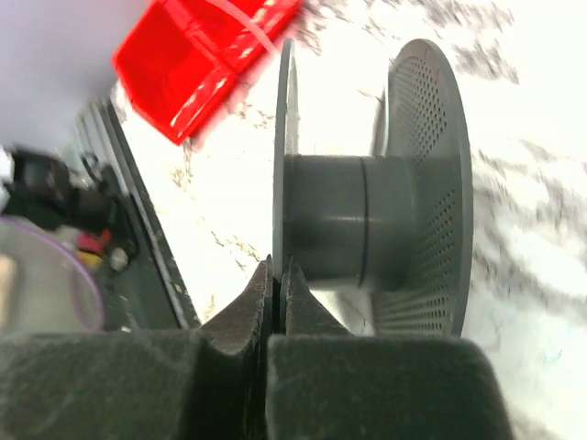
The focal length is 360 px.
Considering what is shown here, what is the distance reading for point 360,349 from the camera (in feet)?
0.11

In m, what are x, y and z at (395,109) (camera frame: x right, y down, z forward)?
(0.053, -0.059, 0.190)

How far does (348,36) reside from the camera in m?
0.39

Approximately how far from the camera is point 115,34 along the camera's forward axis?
635 millimetres

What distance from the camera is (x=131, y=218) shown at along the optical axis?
52.5cm

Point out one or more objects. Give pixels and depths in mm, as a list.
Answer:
- core [330, 234]: 176 mm

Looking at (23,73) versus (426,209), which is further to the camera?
(23,73)

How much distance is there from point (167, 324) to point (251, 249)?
0.490 feet

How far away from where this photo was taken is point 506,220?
263mm

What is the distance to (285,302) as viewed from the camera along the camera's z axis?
0.326 ft

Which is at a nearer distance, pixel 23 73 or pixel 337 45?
pixel 337 45

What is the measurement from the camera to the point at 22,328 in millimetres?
619

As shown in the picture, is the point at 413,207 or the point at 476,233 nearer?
the point at 413,207

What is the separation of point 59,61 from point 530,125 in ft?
2.37

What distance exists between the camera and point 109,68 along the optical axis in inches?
26.41

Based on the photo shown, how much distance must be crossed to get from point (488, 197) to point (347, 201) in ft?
0.51

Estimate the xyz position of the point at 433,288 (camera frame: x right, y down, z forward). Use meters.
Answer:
(0.055, 0.027, 0.144)

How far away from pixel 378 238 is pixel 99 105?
701 millimetres
